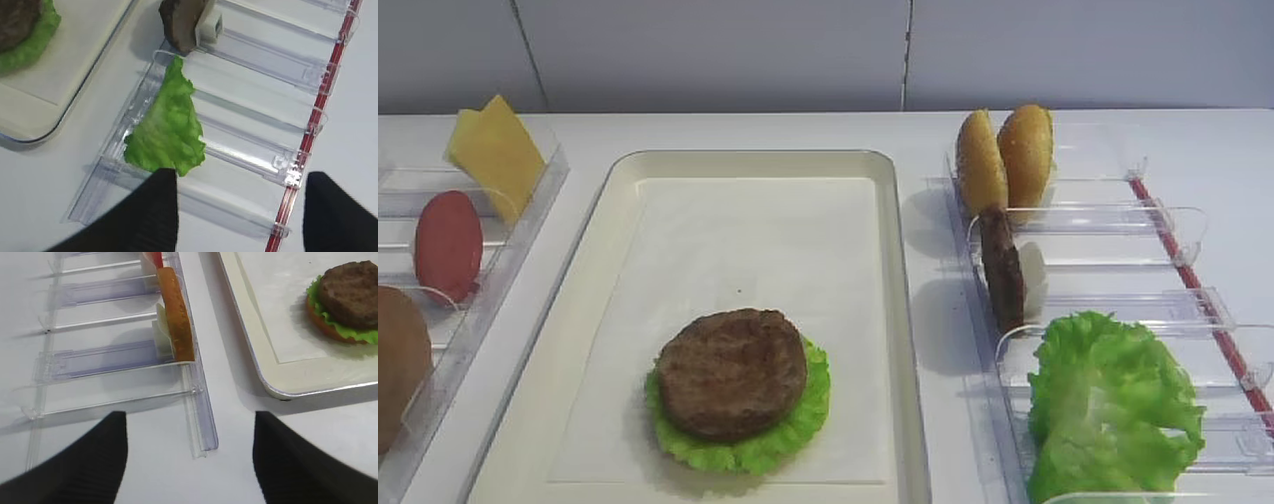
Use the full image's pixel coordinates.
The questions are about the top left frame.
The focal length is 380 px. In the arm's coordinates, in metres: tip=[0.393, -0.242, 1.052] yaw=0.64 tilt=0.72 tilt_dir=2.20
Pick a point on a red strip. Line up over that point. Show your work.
Red strip: at (307, 147)
Spot straight below the gripper: (240, 228)
Error right in the image ~ 0.068 m
Error up in the image ~ 0.079 m
Image right, in the arm's axes = (cos(yaw), sin(yaw)) = (cos(0.64), sin(0.64)) = (0.802, 0.597)
Image up, in the arm's axes = (-sin(yaw), cos(yaw)) = (-0.597, 0.802)
Move = error right * image right + error up * image up = 0.068 * (0.802, 0.597) + 0.079 * (-0.597, 0.802) = (0.007, 0.104) m
New position = tip + move = (0.393, -0.242) + (0.007, 0.104) = (0.400, -0.138) m
Length of the move = sqrt(0.007**2 + 0.104**2) = 0.104 m
Lined up already (within 0.02 m)? 0.104 >= 0.02, so no
